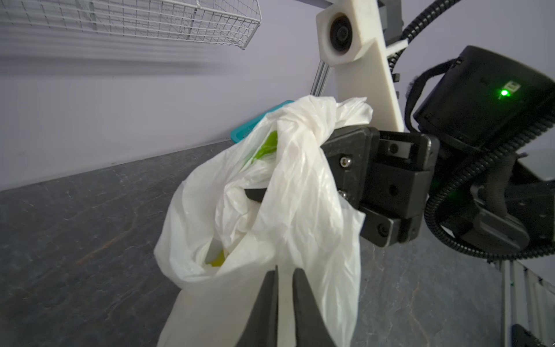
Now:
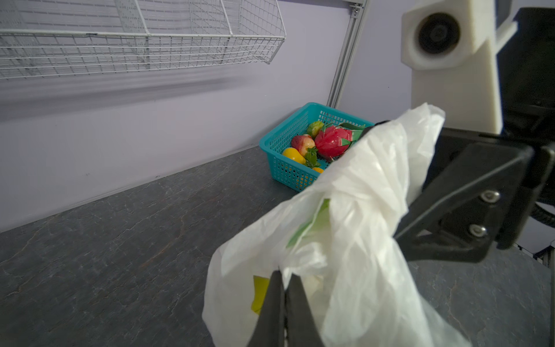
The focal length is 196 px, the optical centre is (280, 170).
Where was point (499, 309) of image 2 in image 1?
[455, 311]
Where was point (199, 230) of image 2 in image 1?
[155, 223]
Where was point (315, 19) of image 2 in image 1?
[297, 15]
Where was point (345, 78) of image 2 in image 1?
[325, 80]
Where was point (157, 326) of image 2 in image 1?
[87, 332]
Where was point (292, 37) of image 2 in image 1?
[272, 30]
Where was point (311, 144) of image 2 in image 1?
hidden
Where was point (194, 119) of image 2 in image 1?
[160, 103]
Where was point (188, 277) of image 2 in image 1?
[134, 275]
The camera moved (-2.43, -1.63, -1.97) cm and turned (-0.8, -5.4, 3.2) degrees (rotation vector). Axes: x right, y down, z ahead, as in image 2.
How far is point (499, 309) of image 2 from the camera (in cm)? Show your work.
Match in image 1: (455, 311)
Lens distortion: small, but non-square pixels can throw off triangulation
Depth: about 36.2 cm
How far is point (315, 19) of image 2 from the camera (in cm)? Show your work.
Match in image 1: (297, 15)
Lens distortion: small, but non-square pixels can throw off triangulation
Depth: about 57.3 cm
